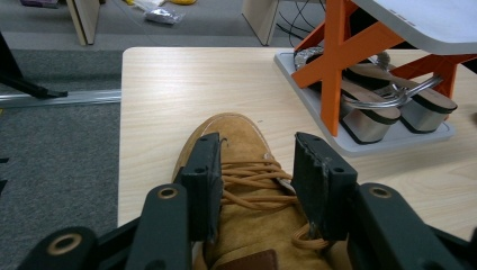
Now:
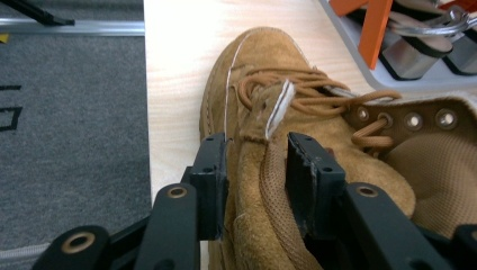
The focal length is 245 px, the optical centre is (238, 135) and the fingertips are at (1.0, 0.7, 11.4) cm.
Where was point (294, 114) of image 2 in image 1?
[244, 210]
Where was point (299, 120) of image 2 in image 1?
[251, 215]
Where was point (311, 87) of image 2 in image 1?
[261, 178]
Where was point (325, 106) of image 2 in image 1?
[271, 200]
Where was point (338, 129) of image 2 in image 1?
[285, 223]
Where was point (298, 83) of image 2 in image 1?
[249, 177]
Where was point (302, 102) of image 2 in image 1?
[248, 200]
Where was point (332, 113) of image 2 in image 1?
[280, 206]
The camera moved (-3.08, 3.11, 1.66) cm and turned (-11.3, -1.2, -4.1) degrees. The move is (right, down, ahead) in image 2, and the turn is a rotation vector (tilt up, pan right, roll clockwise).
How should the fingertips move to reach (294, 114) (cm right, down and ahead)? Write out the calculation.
Match in image 1: (244, 210)
Lens distortion: small
With the camera's turn undone = (244, 210) rotated by (11.3, 1.2, 4.1) degrees = (245, 160)
Shift in x = 245 - 294 = -49 px
Pixels from centre = 245 - 238 = 7 px
Depth = (focal length * move right - pixels from centre * move ahead) / shift = (245 * (-3.08) - 7 * 1.66) / (-49) = (-754.6 - 11.62) / (-49) = -766.22 / (-49) = 15.6 cm
Right of the camera = (x - centre x) * depth / focal length = (294 - 238) * 15.6 / 245 = 3.6 cm
Down from the camera = (y - centre y) * depth / focal length = (114 - 135) * 15.6 / 245 = -1.3 cm
From the fingertips = (right, down, depth) - fingertips = (3.6, -1.3, 15.6) - (1.0, 0.7, 11.4) = (2.6, -2.0, 4.2) cm
Would closing now pinch that exact spot? no
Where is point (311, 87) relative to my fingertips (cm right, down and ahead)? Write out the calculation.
Match in image 1: (261, 178)
Lens distortion: small
With the camera's turn undone = (261, 178) rotated by (11.3, 1.2, 4.1) degrees = (264, 131)
Shift in x = 264 - 311 = -47 px
Pixels from centre = 264 - 238 = 26 px
Depth = (focal length * move right - pixels from centre * move ahead) / shift = (245 * (-3.08) - 26 * 1.66) / (-47) = (-754.6 - 43.16) / (-47) = -797.76 / (-47) = 17.0 cm
Right of the camera = (x - centre x) * depth / focal length = (311 - 238) * 17.0 / 245 = 5.1 cm
Down from the camera = (y - centre y) * depth / focal length = (87 - 135) * 17.0 / 245 = -3.3 cm
From the fingertips = (right, down, depth) - fingertips = (5.1, -3.3, 17.0) - (1.0, 0.7, 11.4) = (4.1, -4.0, 5.6) cm
Would closing now pinch that exact spot? no
